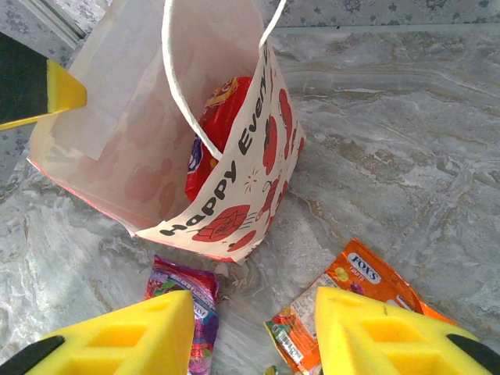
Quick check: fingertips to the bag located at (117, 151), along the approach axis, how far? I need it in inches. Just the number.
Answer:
6.9
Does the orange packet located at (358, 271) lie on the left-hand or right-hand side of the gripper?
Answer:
right
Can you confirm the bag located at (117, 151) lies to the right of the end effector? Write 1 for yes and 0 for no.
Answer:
0
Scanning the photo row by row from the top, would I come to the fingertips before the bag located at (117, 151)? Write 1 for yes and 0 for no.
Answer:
0
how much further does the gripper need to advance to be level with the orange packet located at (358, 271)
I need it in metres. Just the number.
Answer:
0.206
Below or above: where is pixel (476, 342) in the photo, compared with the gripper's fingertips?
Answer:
below
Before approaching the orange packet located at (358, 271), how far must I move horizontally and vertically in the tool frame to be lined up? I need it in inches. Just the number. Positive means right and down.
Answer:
(4.8, 6.5)
